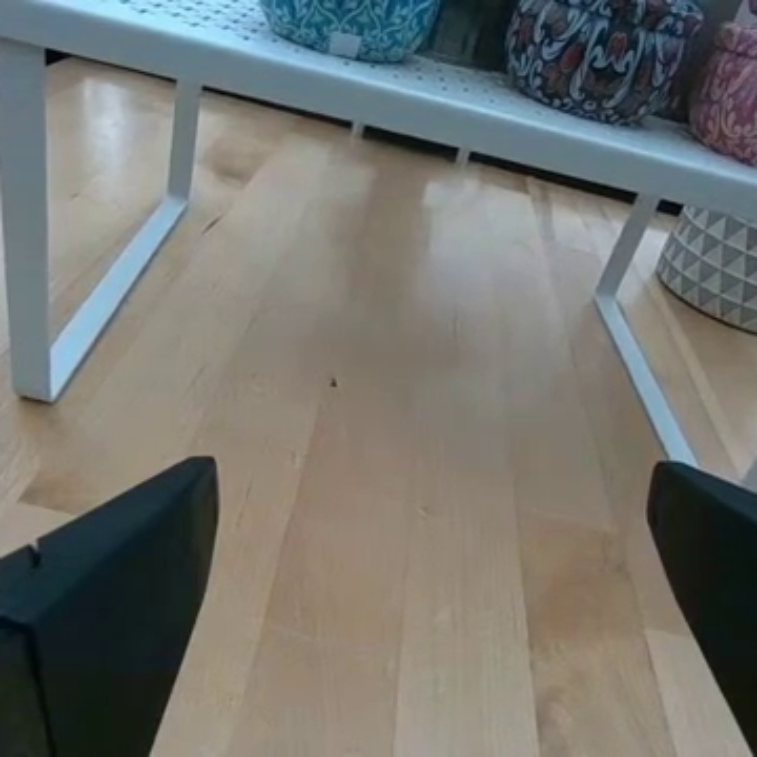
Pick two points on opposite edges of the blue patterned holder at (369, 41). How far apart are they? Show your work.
True span ~ 5.0 cm
Opposite edges: (274, 31), (430, 31)
Span in the image = 430 - 274 = 156 px
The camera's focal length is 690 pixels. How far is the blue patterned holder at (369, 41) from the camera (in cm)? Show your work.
Depth = focal length * true span / span in the image = 690 * 5.0 / 156 = 22.1 cm
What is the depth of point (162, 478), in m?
0.096
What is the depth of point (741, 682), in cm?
8.4
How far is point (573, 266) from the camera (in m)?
0.525
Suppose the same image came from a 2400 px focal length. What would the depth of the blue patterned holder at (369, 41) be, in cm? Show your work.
Depth = focal length * true span / span in the image = 2400 * 5.0 / 156 = 76.9 cm
